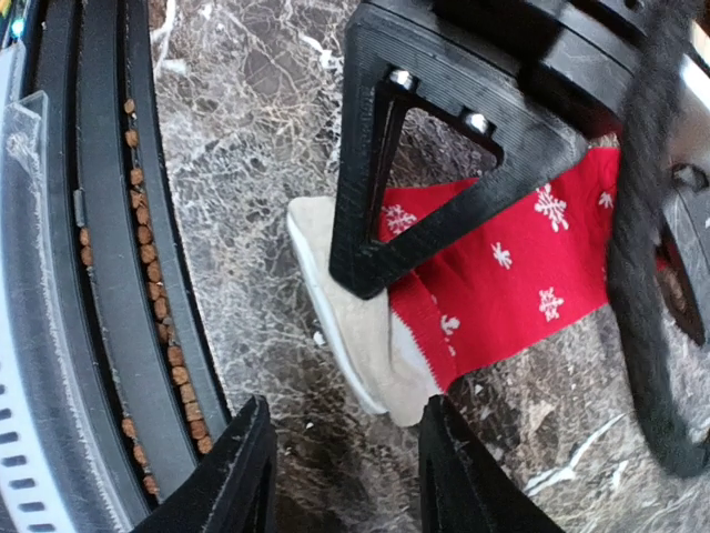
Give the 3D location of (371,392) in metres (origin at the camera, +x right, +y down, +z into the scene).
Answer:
(0.009, 0.041, 0.119)

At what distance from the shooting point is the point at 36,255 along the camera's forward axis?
127mm

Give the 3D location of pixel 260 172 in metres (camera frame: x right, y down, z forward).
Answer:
(-0.035, -0.039, 0.152)

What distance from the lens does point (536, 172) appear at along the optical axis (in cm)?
7.9

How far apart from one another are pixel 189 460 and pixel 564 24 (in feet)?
0.56

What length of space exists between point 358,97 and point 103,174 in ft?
0.40

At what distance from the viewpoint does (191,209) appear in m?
0.14

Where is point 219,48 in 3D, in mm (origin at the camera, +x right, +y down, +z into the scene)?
(-62, -108, 160)

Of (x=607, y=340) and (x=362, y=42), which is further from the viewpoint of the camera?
(x=607, y=340)

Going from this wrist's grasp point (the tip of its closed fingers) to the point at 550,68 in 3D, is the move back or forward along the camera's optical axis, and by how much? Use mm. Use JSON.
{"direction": "back", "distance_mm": 27}

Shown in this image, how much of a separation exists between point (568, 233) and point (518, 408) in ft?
0.28

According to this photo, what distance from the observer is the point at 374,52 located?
0.08 metres

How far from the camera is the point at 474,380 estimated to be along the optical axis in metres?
0.15

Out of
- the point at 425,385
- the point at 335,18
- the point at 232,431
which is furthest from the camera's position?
the point at 335,18

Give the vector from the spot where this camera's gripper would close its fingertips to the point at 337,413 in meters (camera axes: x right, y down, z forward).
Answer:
(-0.004, 0.026, 0.059)

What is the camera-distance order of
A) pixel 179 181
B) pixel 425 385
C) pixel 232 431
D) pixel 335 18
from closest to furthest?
pixel 232 431, pixel 425 385, pixel 179 181, pixel 335 18

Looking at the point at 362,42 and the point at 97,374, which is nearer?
the point at 362,42

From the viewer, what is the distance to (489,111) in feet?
0.25

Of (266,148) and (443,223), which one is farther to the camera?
(266,148)

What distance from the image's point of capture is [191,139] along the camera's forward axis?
0.492 ft

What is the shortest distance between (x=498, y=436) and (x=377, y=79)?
0.15 metres

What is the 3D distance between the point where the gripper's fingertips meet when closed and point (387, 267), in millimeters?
45

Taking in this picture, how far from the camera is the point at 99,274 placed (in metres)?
0.13

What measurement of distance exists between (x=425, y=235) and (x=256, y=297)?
0.07 meters

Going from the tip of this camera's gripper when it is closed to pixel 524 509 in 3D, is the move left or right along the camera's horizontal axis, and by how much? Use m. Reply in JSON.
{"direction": "right", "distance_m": 0.023}

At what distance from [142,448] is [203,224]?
94 millimetres

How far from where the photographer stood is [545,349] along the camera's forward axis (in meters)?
0.16
